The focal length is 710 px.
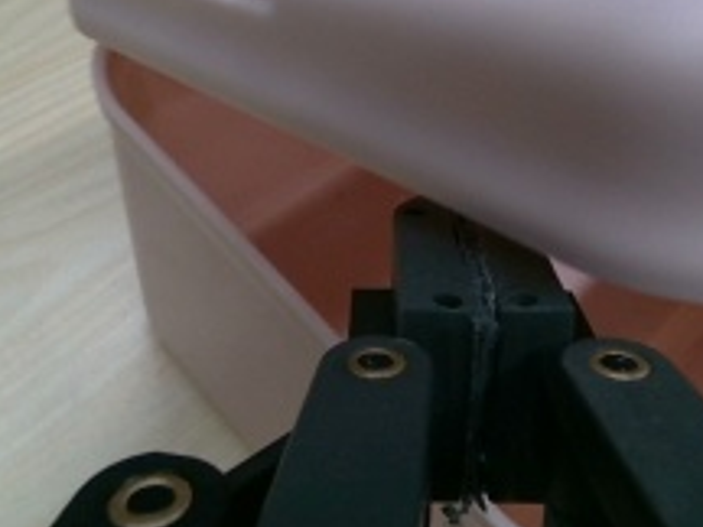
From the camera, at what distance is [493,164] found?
0.275 feet

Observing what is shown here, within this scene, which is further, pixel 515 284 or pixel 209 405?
pixel 209 405

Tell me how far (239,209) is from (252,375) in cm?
10.4

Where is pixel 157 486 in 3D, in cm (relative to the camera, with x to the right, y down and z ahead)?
(-1.6, 1.9, 6.3)

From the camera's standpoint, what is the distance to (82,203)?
284mm

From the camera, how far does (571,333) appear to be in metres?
0.08

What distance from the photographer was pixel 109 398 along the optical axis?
24.8 centimetres

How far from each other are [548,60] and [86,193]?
0.813ft

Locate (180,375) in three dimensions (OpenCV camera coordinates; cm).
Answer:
(-6.0, 3.9, 25.6)

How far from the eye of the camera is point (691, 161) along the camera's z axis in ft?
0.28

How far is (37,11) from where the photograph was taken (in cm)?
33.0

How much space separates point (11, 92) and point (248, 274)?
0.23m

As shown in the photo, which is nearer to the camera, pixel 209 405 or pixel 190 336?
pixel 190 336

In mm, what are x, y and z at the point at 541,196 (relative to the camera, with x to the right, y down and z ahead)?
(22, -8, 82)

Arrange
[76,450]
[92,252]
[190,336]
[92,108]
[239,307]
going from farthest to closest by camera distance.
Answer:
[92,108], [92,252], [76,450], [190,336], [239,307]

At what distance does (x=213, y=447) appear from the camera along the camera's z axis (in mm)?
246

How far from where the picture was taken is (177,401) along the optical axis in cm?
25.2

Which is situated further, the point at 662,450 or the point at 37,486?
the point at 37,486

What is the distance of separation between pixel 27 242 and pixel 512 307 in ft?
0.78

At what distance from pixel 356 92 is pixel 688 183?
4.2cm

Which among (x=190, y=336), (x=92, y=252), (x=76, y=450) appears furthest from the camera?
(x=92, y=252)

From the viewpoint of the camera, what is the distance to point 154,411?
0.25 meters

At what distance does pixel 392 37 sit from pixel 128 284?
0.21 meters
